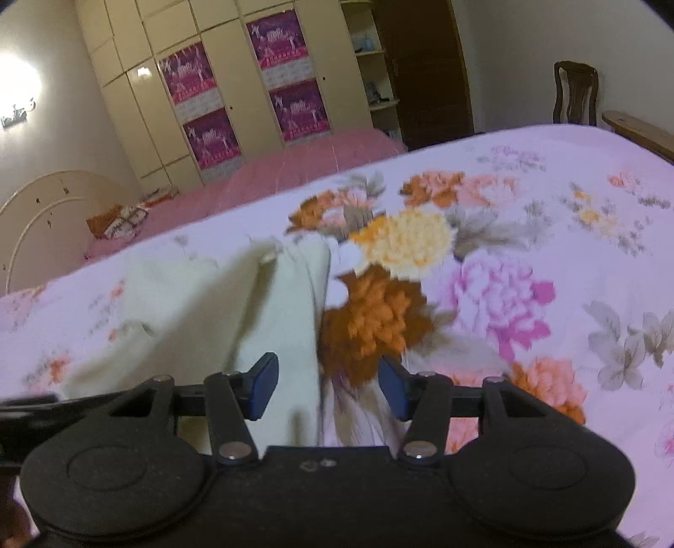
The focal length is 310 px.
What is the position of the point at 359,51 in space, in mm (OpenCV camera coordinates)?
(264, -2020, 2138)

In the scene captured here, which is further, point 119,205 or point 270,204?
point 119,205

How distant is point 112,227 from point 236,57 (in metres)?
1.544

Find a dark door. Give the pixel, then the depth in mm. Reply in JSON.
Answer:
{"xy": [426, 63], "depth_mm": 2337}

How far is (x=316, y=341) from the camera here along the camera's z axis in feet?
0.777

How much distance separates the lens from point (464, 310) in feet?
0.747

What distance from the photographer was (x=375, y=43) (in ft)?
7.099

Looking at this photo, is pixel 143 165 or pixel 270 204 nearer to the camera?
pixel 270 204

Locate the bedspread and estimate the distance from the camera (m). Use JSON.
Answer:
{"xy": [527, 261], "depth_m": 0.244}

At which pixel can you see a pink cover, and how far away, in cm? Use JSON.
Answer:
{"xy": [295, 169], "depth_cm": 149.6}

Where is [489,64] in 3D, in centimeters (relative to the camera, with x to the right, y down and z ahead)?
(148.5, -205.8, 207.6)

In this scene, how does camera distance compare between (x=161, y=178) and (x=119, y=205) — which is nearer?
(x=119, y=205)

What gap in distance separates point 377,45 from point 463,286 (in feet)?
9.569

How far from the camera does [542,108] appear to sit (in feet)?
5.575

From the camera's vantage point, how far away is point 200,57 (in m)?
1.802

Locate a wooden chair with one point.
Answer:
(575,97)

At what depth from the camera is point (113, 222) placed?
167.9 centimetres

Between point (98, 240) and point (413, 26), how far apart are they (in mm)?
3138

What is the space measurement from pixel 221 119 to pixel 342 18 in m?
1.265

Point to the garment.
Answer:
(236,304)

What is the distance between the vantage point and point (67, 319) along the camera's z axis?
423 millimetres

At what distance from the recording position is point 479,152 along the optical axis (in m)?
0.441
